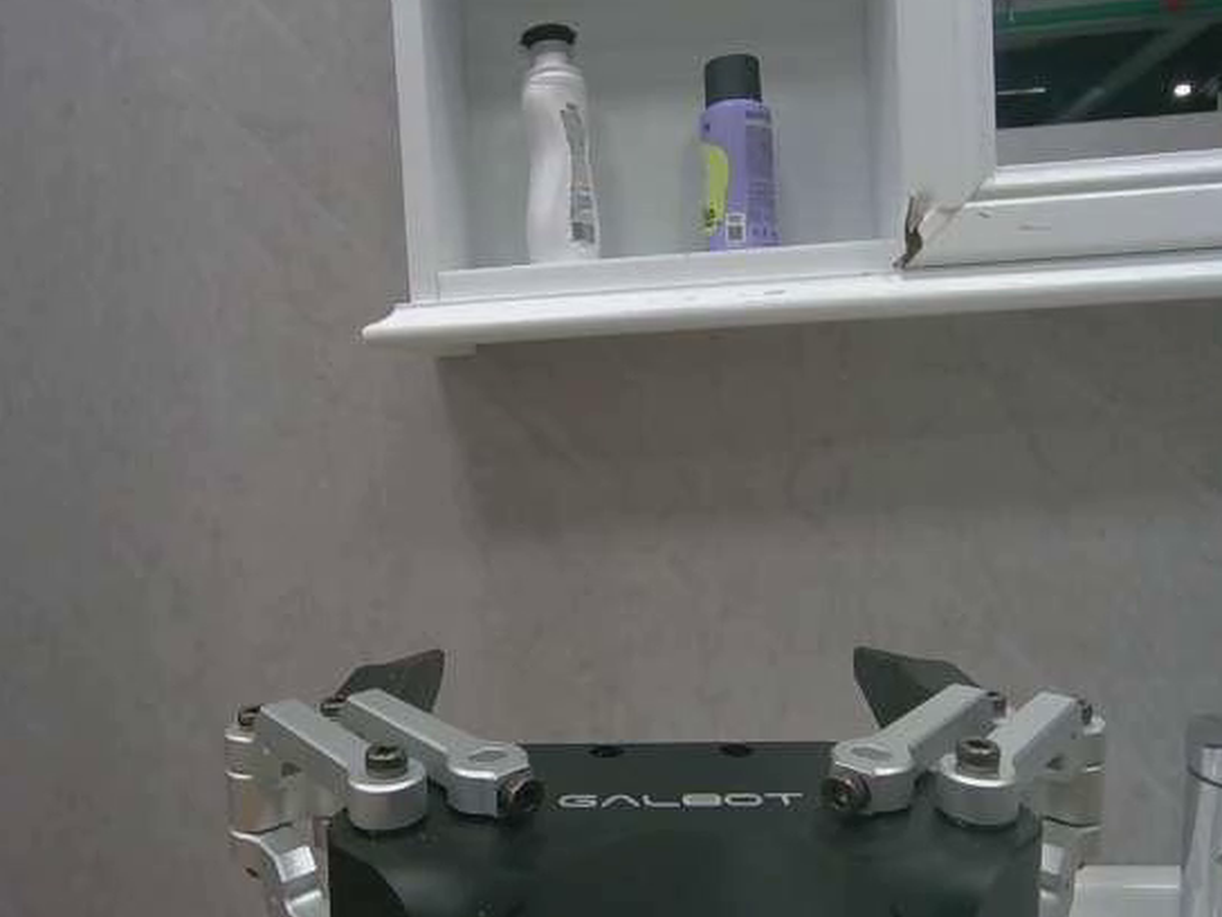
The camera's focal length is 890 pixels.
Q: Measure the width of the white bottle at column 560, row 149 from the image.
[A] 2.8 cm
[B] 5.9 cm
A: [A] 2.8 cm
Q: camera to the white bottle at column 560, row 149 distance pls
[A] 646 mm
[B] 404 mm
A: [B] 404 mm
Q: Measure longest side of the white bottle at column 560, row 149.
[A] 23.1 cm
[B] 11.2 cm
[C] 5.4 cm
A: [B] 11.2 cm
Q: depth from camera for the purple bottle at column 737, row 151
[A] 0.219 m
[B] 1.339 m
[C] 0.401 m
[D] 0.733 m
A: [C] 0.401 m
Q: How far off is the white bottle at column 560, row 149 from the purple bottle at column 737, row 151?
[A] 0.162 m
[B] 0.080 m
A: [B] 0.080 m
